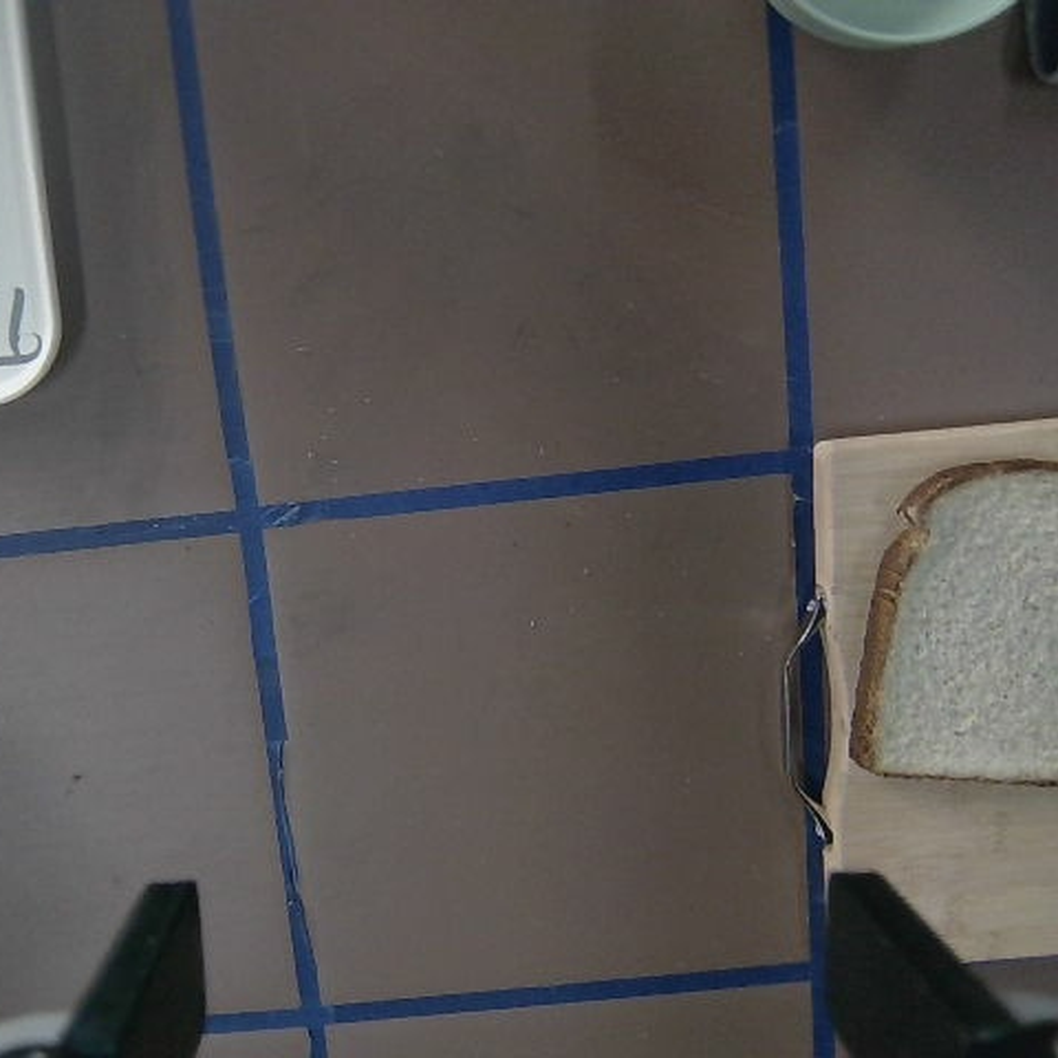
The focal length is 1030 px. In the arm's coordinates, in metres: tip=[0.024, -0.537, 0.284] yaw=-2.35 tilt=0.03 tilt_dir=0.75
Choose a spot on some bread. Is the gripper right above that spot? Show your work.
Bread: pixel (995, 651)
Spot straight below the gripper: (477, 589)
Gap right in the picture ≈ 0.210 m
Gap up in the picture ≈ -0.025 m
Picture right, in the arm's axes = (cos(yaw), sin(yaw)) = (cos(-2.35), sin(-2.35)) = (-0.703, -0.711)
Picture up, in the arm's axes = (-sin(yaw), cos(yaw)) = (0.711, -0.703)
Move = gap right × picture right + gap up × picture up = 0.210 × (-0.703, -0.711) + (-0.025) × (0.711, -0.703) = (-0.165, -0.132) m
Goal = tip + move = (0.024, -0.537) + (-0.165, -0.132) = (-0.141, -0.669) m
Length of the move = √((-0.165)² + (-0.132)²) = 0.211 m
Lined up (within 0.02 m)? 0.211 ≥ 0.02, so no
